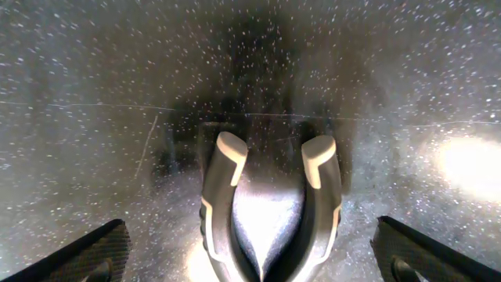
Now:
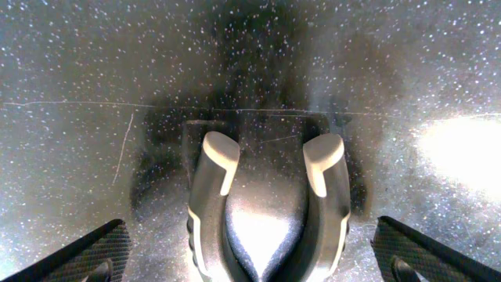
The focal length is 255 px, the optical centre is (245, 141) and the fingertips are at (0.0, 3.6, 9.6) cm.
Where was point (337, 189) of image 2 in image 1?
[330, 183]
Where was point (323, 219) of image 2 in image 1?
[318, 210]
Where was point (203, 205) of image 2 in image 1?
[215, 196]
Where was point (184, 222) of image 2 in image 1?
[195, 212]
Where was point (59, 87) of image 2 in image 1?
[96, 91]
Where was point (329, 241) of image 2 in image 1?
[323, 230]
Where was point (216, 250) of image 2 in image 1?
[225, 236]
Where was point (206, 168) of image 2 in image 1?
[218, 163]
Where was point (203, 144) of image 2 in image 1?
[217, 142]
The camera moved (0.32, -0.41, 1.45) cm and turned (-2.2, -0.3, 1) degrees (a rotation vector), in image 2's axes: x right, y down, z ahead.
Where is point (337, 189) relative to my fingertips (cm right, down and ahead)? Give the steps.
Match in image 1: (330, 183)
Lens distortion: small
With the camera's turn undone = (330, 183) rotated by (2.2, 0.3, -1) degrees = (332, 172)
Parallax in y = 172 - 189 = -17 px
Pixels from centre = 172 - 141 = 31 px
Depth = (focal length * move down - pixels from centre * move ahead) / parallax = (255 * (-0.41) - 31 * 1.45) / (-17) = (-104.55 - 44.95) / (-17) = -149.5 / (-17) = 8.8 cm
Right of the camera = (x - centre x) * depth / focal length = (337 - 245) * 8.8 / 255 = 3.2 cm
Down from the camera = (y - centre y) * depth / focal length = (189 - 141) * 8.8 / 255 = 1.7 cm
Offset = (right, down, depth) - fingertips = (3.2, 1.7, 8.8) - (0.0, 3.6, 9.6) = (3.2, -1.9, -0.8) cm
Between the fingers? no
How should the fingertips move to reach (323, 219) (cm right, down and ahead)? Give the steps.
Match in image 1: (318, 210)
Lens distortion: small
With the camera's turn undone = (318, 210) rotated by (2.2, 0.3, -1) degrees = (320, 198)
Parallax in y = 198 - 219 = -21 px
Pixels from centre = 198 - 141 = 57 px
Depth = (focal length * move down - pixels from centre * move ahead) / parallax = (255 * (-0.41) - 57 * 1.45) / (-21) = (-104.55 - 82.65) / (-21) = -187.2 / (-21) = 8.9 cm
Right of the camera = (x - centre x) * depth / focal length = (323 - 245) * 8.9 / 255 = 2.7 cm
Down from the camera = (y - centre y) * depth / focal length = (219 - 141) * 8.9 / 255 = 2.7 cm
Offset = (right, down, depth) - fingertips = (2.7, 2.7, 8.9) - (0.0, 3.6, 9.6) = (2.7, -0.9, -0.7) cm
Between the fingers? maybe
